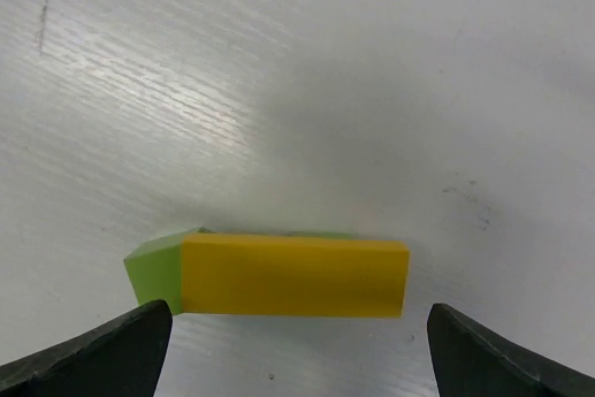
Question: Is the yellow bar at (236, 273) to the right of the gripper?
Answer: nope

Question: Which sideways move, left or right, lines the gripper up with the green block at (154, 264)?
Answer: left

